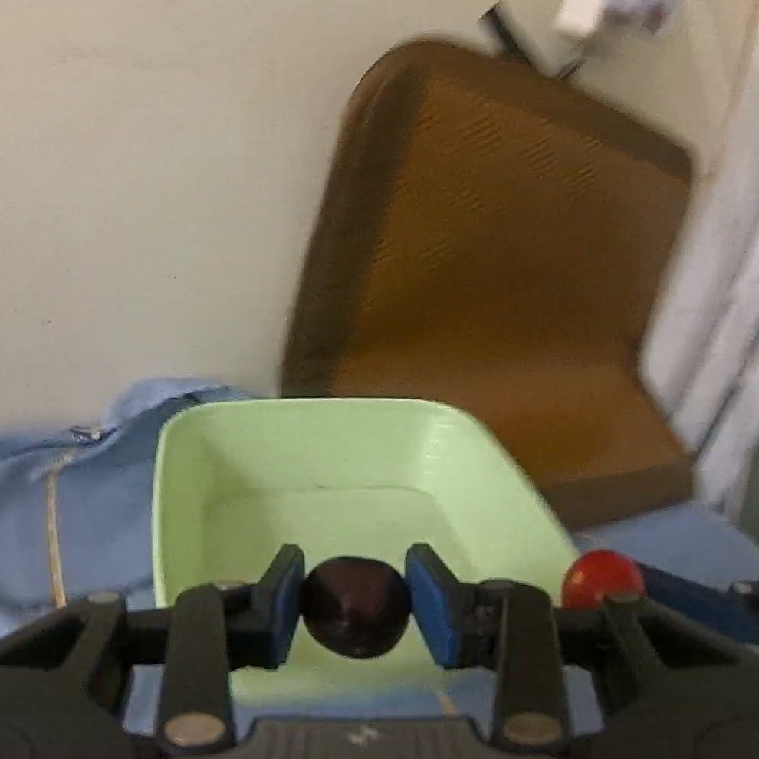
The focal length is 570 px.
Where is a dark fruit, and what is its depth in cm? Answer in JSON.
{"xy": [355, 602], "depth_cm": 12.8}
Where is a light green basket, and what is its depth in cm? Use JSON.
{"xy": [350, 474], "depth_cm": 32.2}
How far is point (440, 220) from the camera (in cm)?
32.1
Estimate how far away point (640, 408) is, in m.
0.49
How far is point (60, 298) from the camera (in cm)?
27.3
